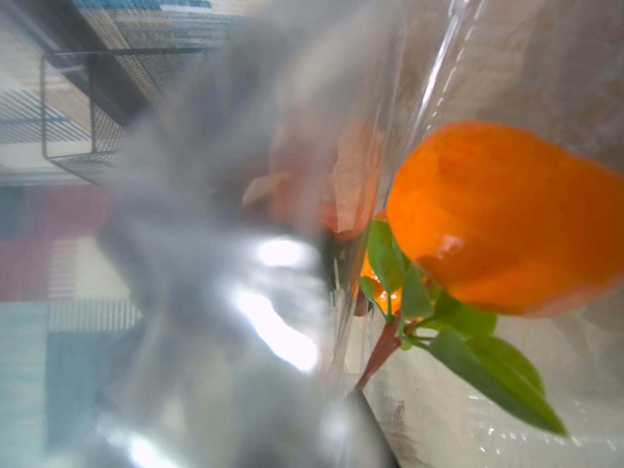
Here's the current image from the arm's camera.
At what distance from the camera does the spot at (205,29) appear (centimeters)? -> 36.3
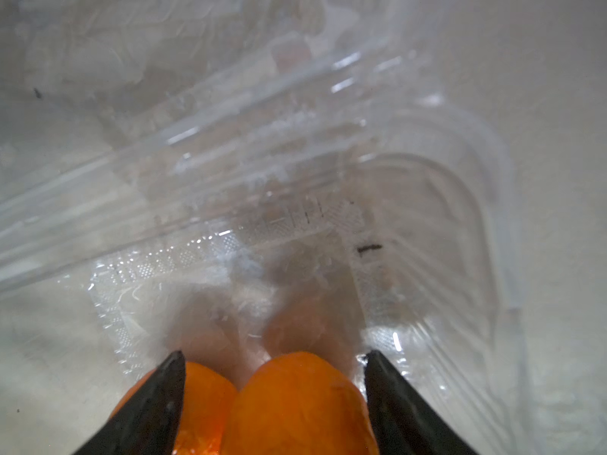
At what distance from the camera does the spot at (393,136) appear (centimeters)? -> 9.8
